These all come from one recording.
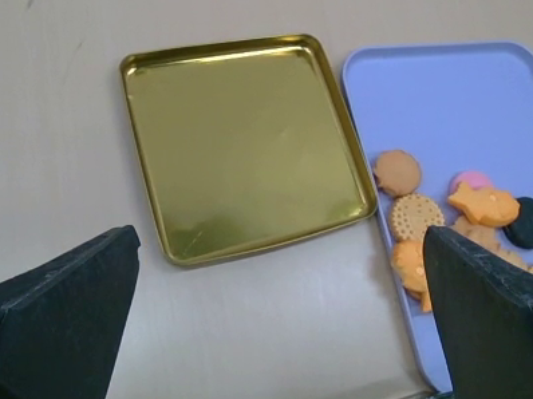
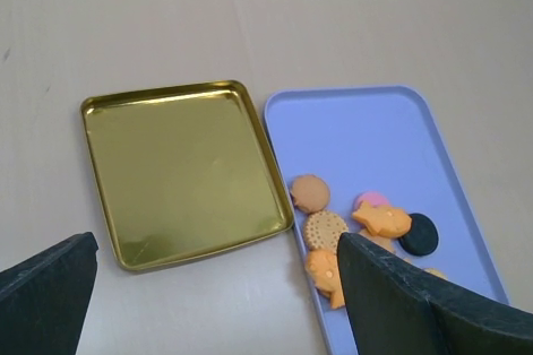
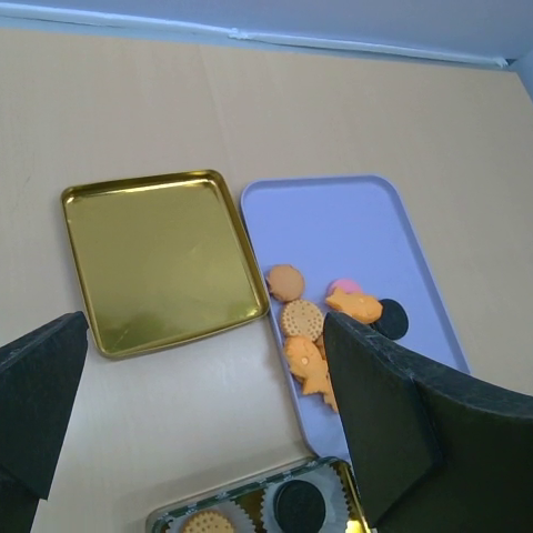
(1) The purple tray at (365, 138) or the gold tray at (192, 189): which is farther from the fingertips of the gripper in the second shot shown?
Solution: purple tray
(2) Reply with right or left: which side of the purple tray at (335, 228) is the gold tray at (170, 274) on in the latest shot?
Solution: left
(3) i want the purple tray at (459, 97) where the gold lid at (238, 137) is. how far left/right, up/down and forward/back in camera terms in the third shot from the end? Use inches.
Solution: 7.9 to the left / 1.7 down / 3.0 back
